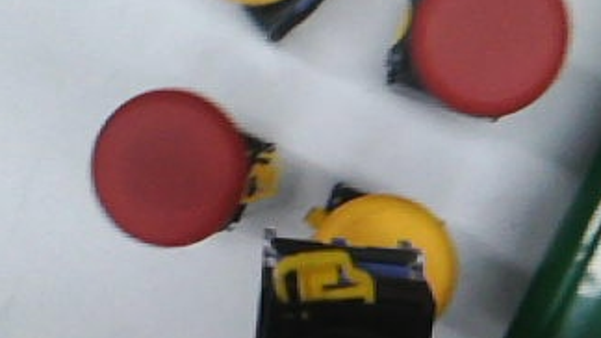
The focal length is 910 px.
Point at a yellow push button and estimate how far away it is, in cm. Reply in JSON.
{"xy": [371, 221], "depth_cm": 22.4}
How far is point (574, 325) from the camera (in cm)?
23.3
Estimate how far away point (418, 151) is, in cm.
29.7
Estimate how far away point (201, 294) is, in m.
0.30
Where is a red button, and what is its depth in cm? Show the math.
Pixel: (169, 156)
Endpoints: (114, 113), (226, 225)
Apparent span = sqrt((226 - 114)^2 + (225 - 113)^2) = 158 px
Actual span: about 3.8 cm
Depth = focal length * actual span / apparent span = 910 * 3.8 / 158 = 21.9 cm
